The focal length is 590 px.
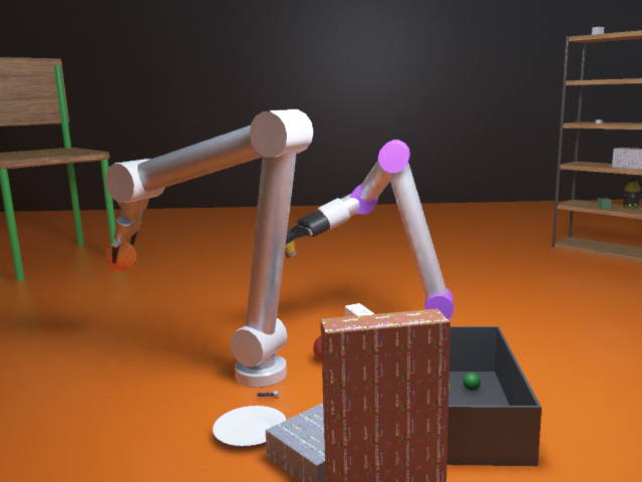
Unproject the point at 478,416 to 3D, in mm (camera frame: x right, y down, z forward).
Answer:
(286, 317, 1051)

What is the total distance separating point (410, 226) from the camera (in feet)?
4.830

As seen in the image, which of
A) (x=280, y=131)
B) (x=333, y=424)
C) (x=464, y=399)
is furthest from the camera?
(x=464, y=399)

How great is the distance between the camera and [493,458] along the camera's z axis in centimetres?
106.9

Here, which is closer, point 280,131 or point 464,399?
point 280,131

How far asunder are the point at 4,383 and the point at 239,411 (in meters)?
0.637

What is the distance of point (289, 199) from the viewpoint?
1304mm

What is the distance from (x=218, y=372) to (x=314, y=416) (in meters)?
0.414

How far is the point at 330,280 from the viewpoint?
2186 millimetres

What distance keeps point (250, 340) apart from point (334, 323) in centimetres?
52.3

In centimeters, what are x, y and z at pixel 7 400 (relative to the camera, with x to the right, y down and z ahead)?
(-72.5, 36.8, 139.2)

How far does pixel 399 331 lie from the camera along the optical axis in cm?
88.6

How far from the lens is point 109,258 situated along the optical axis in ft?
5.176

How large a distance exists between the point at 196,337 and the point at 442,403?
0.957 meters

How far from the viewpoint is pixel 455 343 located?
4.650 feet

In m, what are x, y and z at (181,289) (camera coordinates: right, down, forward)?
(-0.504, 0.176, 2.141)

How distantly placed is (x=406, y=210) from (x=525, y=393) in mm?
533

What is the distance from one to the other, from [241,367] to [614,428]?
837 mm

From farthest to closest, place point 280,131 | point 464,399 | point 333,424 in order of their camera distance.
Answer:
1. point 464,399
2. point 280,131
3. point 333,424

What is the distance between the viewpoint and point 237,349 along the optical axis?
4.618ft

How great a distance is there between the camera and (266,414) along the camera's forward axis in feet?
4.136

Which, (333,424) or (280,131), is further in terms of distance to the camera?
(280,131)
